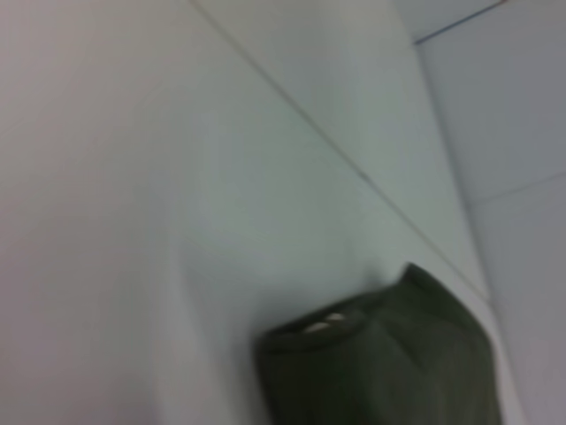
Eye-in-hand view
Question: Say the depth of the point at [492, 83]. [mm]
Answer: I'd say 987 mm.

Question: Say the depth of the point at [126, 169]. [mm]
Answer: I'd say 210 mm.

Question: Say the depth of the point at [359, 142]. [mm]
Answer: I'd say 506 mm.

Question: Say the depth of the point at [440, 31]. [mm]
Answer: I'd say 1081 mm.

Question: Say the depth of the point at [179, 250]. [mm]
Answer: I'd say 222 mm.

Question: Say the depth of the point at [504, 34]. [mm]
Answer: I'd say 1005 mm.

